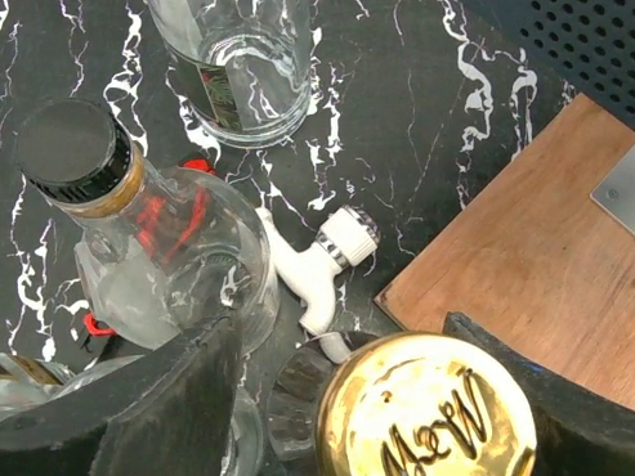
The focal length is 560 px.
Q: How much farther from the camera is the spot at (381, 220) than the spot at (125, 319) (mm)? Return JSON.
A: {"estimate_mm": 163}
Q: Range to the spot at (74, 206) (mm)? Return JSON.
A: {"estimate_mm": 159}
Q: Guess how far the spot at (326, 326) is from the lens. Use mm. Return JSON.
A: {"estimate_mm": 379}
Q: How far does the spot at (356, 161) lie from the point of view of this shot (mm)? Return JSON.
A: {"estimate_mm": 428}
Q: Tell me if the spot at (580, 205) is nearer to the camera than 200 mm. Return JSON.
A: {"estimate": false}
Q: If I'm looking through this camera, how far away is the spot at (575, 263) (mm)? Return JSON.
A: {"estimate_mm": 392}
